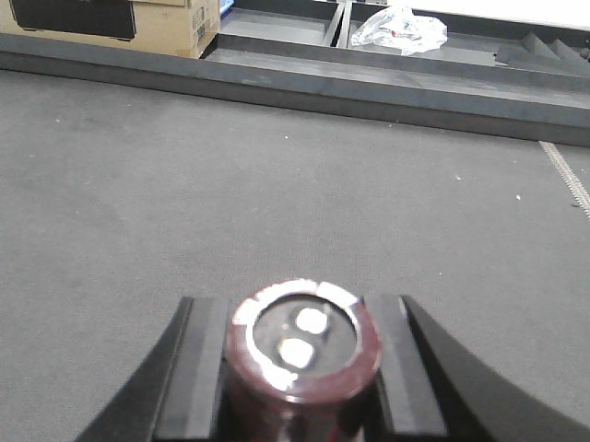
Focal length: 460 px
**Question:** Find the depth of pixel x=401, y=375. In cm, please. Format: JSON
**Answer:** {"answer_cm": 8.5}

**Question:** Which lies at the greater depth: the crumpled plastic bag at pixel x=398, y=28 or the dark grey mat at pixel x=277, y=184? Format: JSON
**Answer:** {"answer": "crumpled plastic bag"}

**Question:** Is the cylindrical capacitor at pixel x=303, y=345 nearer the camera than pixel x=438, y=245, or is it the reverse? Format: JSON
**Answer:** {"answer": "cylindrical capacitor at pixel x=303, y=345"}

**Question:** Straight-line distance, pixel x=438, y=245 to the dark grey mat at pixel x=277, y=184, in cm? Format: JSON
**Answer:** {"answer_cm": 24.9}

**Question:** Next, the distance between the cylindrical capacitor at pixel x=303, y=345 and the crumpled plastic bag at pixel x=398, y=28. In cm, please. Format: JSON
**Answer:** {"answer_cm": 150.8}

